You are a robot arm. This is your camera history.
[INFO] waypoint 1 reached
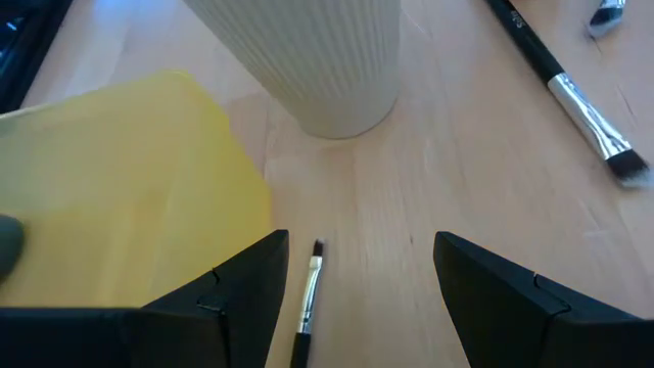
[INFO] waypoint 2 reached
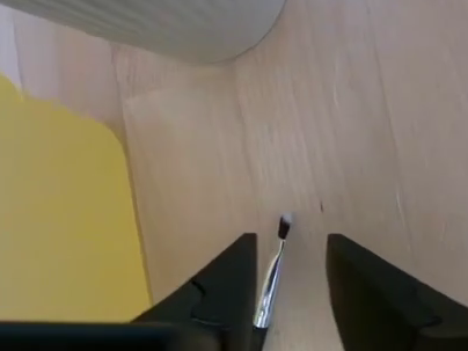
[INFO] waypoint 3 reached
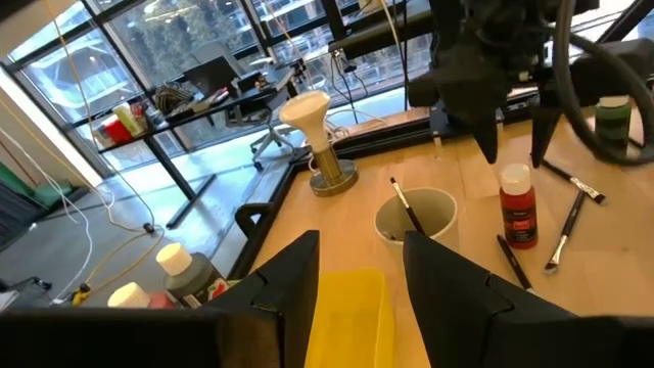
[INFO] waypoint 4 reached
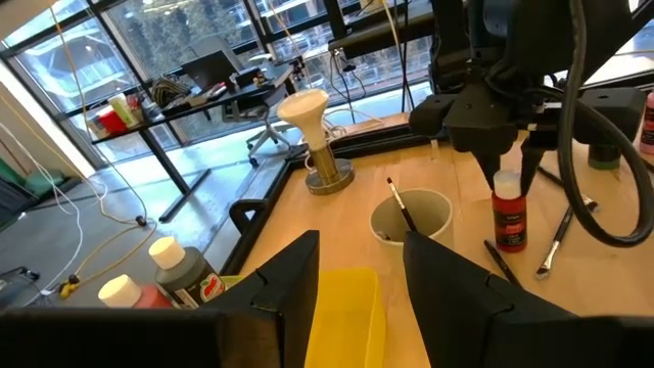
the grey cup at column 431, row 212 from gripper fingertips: 10.3 in
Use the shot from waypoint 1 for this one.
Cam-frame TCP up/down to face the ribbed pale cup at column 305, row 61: up
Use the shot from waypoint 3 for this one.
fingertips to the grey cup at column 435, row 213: 10.4 in
